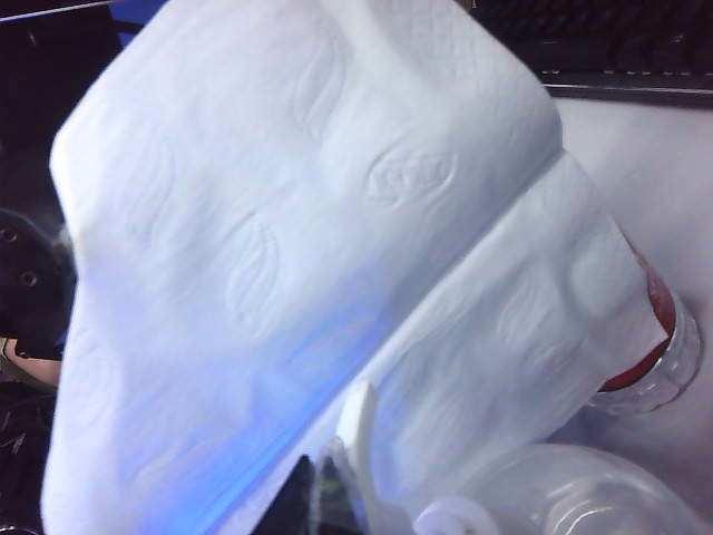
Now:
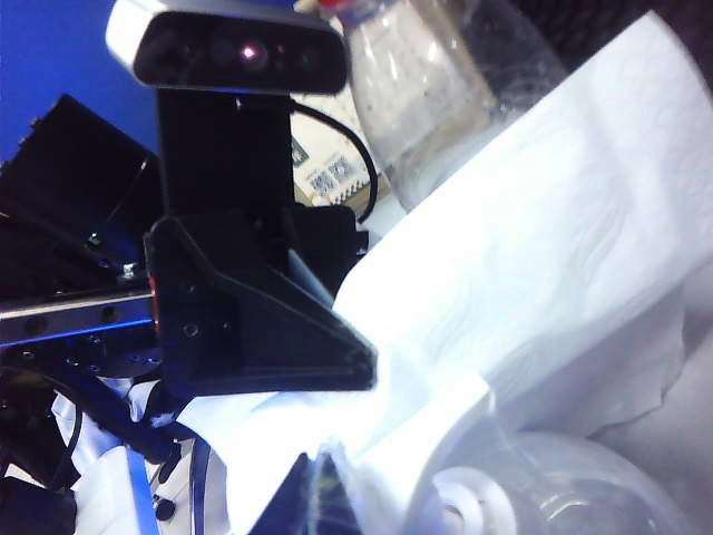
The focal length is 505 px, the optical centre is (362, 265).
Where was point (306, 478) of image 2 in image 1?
on the gripper
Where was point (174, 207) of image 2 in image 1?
moved
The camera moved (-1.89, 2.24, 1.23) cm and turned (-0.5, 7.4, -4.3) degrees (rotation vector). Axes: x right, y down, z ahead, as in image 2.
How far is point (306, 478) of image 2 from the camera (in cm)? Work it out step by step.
Same point in image 1: it moves with the camera, so can't triangulate
Depth by eye ≈ 8.6 cm
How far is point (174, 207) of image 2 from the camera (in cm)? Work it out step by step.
Same point in image 1: it moved, so can't triangulate
Depth by eye ≈ 14.6 cm
